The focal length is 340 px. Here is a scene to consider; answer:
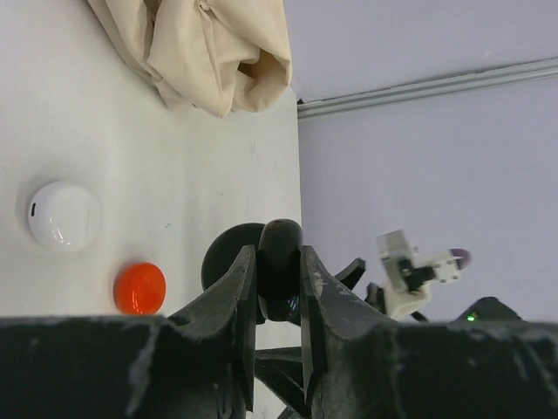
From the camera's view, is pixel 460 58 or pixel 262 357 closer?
pixel 262 357

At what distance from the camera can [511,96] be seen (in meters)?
0.77

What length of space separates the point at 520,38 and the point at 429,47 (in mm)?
175

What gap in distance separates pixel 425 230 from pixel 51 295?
0.75 metres

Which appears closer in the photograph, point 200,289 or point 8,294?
point 8,294

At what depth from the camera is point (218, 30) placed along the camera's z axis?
33.1 centimetres

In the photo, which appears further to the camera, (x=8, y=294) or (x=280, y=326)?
(x=280, y=326)

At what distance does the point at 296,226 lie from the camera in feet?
0.51

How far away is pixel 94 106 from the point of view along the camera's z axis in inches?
10.83

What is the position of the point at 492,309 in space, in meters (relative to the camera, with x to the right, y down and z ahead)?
(0.167, 0.081, 0.270)

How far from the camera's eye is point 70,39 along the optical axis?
10.14 inches

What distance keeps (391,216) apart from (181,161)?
0.58 m

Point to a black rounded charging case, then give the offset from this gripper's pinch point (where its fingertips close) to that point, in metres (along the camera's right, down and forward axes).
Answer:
(279,267), offset (0.000, 0.004, -0.012)

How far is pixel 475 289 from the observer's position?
737 millimetres

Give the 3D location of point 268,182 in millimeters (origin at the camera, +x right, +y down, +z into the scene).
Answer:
(-31, -50, 639)

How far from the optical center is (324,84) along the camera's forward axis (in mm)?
838

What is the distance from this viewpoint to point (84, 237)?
23.5cm

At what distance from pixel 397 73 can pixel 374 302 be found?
657 mm
